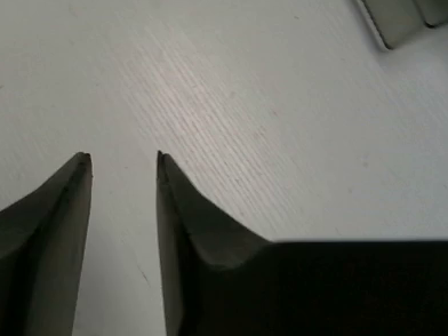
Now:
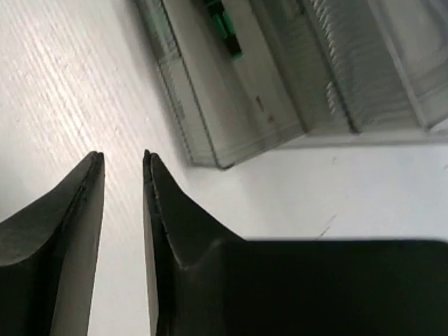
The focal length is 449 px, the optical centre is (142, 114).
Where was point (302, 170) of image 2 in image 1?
out of view
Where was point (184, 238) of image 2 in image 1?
on the gripper
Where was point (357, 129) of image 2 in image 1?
out of view
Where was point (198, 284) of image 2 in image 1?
on the gripper
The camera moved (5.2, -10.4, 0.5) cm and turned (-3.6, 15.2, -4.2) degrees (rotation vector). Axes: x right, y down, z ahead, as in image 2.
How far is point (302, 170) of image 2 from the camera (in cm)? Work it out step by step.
Match in image 1: out of view, so can't triangulate
Depth ≈ 39.4 cm
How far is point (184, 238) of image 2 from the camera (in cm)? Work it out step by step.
Match in image 1: it moves with the camera, so can't triangulate
Depth ≈ 8.0 cm
